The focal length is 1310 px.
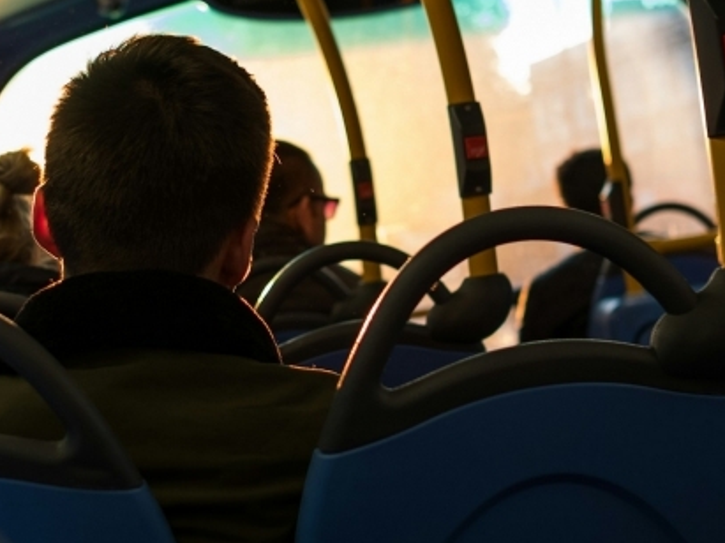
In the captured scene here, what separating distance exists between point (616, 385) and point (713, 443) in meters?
0.10

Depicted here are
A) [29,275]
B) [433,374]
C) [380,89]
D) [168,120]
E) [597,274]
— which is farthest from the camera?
[380,89]

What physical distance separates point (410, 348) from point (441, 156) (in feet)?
13.3

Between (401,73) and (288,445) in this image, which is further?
(401,73)

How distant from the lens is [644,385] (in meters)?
1.05

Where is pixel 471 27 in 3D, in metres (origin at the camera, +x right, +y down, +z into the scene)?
(0.52, -1.16, 6.19)

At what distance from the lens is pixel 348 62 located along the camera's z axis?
6028 mm

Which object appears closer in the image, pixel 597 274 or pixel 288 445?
pixel 288 445

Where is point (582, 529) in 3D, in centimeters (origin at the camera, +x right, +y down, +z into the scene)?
(17, 20, 104)

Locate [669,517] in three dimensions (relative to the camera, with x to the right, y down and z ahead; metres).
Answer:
(0.24, 0.20, 1.06)

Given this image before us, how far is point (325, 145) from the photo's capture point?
564 cm

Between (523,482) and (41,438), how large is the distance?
0.37 m

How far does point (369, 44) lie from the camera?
19.7 ft

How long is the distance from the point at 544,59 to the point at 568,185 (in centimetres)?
191

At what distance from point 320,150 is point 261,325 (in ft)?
14.8

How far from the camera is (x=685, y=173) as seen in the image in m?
6.37

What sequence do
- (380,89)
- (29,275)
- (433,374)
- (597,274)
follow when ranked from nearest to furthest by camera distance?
1. (433,374)
2. (29,275)
3. (597,274)
4. (380,89)

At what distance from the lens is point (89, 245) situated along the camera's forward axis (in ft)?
3.90

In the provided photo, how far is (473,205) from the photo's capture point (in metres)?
2.07

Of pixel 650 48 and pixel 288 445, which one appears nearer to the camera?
pixel 288 445

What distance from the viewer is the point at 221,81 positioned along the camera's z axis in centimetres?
122

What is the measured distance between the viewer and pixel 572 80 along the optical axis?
6.24m

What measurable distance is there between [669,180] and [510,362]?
553 cm
